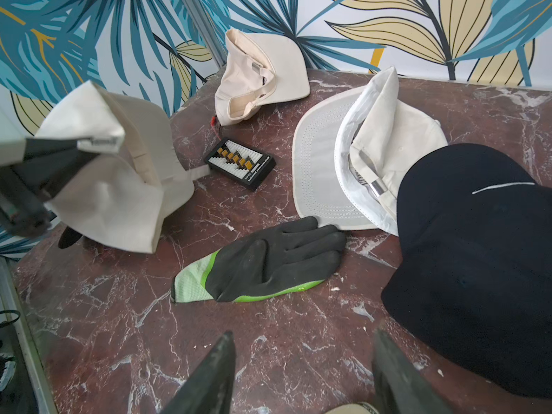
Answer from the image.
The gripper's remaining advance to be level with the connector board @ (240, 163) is 36.3 centimeters.
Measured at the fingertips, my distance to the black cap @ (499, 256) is 15.3 centimeters.
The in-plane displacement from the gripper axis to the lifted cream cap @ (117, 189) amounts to 25.6 centimeters left and 3.6 centimeters down.
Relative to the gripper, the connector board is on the left.
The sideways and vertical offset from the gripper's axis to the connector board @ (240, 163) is 11.8 centimeters left and 4.0 centimeters down.
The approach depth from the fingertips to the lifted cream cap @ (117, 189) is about 23.6 centimeters.
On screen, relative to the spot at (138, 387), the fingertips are higher.
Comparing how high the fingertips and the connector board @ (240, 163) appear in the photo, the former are lower.
